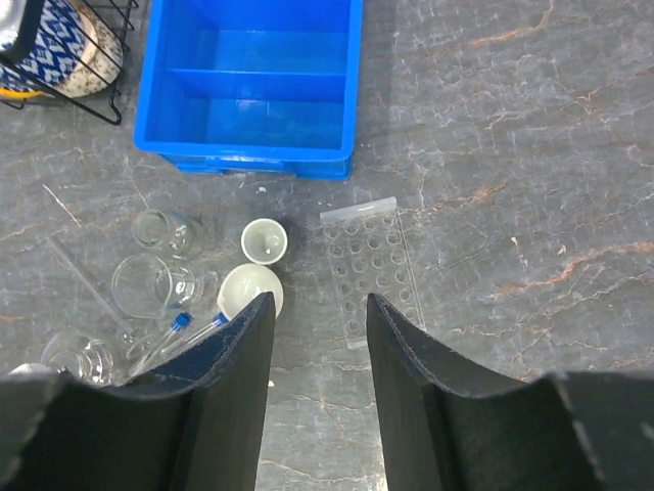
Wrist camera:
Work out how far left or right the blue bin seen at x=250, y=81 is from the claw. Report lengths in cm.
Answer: 7.0 centimetres to the left
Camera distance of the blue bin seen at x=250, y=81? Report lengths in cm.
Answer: 39.8 centimetres
